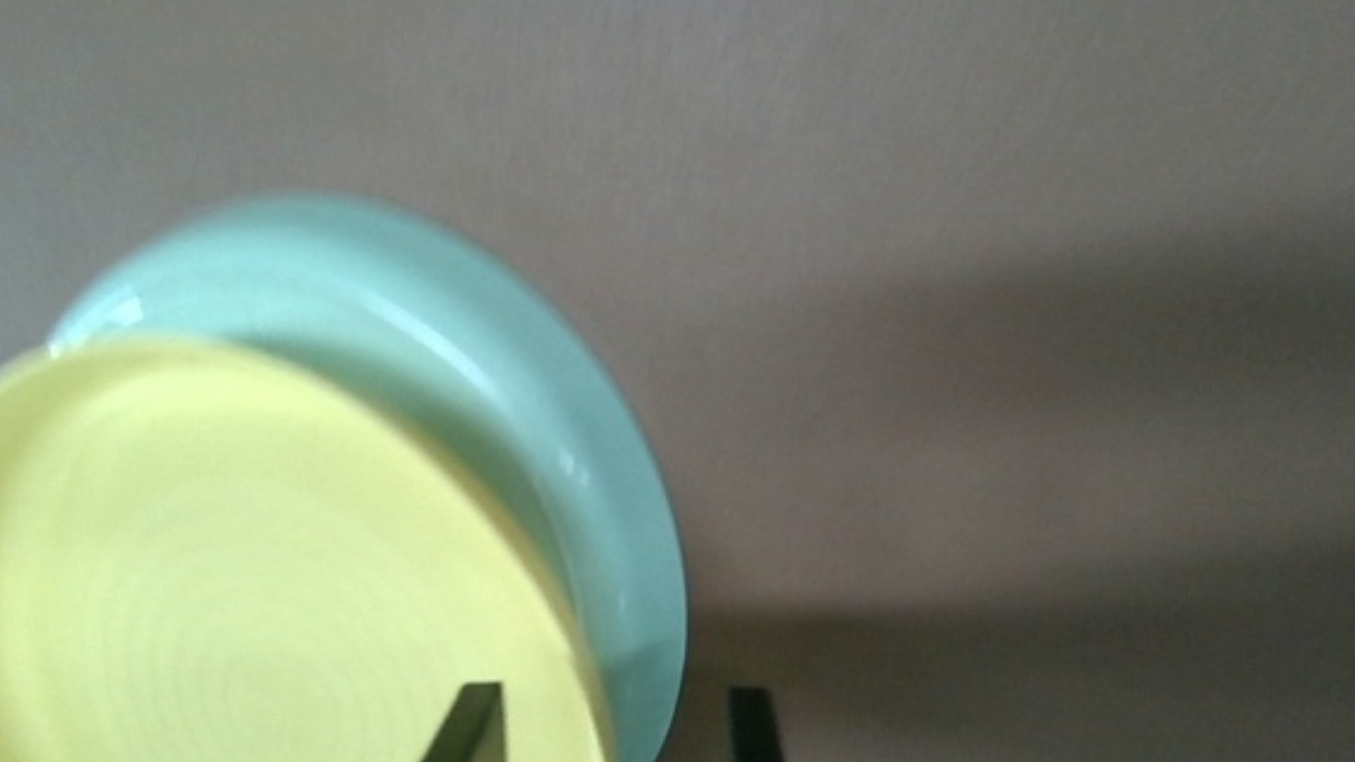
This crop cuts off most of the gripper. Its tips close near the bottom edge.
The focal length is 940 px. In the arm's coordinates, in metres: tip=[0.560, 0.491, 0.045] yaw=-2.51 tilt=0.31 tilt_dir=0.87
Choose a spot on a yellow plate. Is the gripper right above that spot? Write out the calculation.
Yellow plate: pixel (218, 642)
Spot straight below the gripper: (697, 627)
Error right in the image ≈ -0.125 m
Error up in the image ≈ -0.015 m
Image right, in the arm's axes = (cos(yaw), sin(yaw)) = (cos(-2.51), sin(-2.51)) = (-0.807, -0.590)
Image up, in the arm's axes = (-sin(yaw), cos(yaw)) = (0.590, -0.807)
Move = error right × image right + error up × image up = -0.125 × (-0.807, -0.590) + (-0.015) × (0.590, -0.807) = (0.092, 0.086) m
Target = tip + move = (0.560, 0.491) + (0.092, 0.086) = (0.652, 0.577) m
Length of the move = √(0.092² + 0.086²) = 0.126 m
Lined up (within 0.02 m)? 0.126 ≥ 0.02, so no
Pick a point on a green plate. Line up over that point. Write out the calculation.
Green plate: pixel (528, 426)
Spot straight below the gripper: (697, 627)
Error right in the image ≈ -0.034 m
Error up in the image ≈ 0.046 m
Image right, in the arm's axes = (cos(yaw), sin(yaw)) = (cos(-2.51), sin(-2.51)) = (-0.807, -0.590)
Image up, in the arm's axes = (-sin(yaw), cos(yaw)) = (0.590, -0.807)
Move = error right × image right + error up × image up = -0.034 × (-0.807, -0.590) + 0.046 × (0.590, -0.807) = (0.055, -0.017) m
Target = tip + move = (0.560, 0.491) + (0.055, -0.017) = (0.615, 0.474) m
Length of the move = √(0.055² + (-0.017)²) = 0.058 m
Already lined up (within 0.02 m)? 0.058 ≥ 0.02, so no
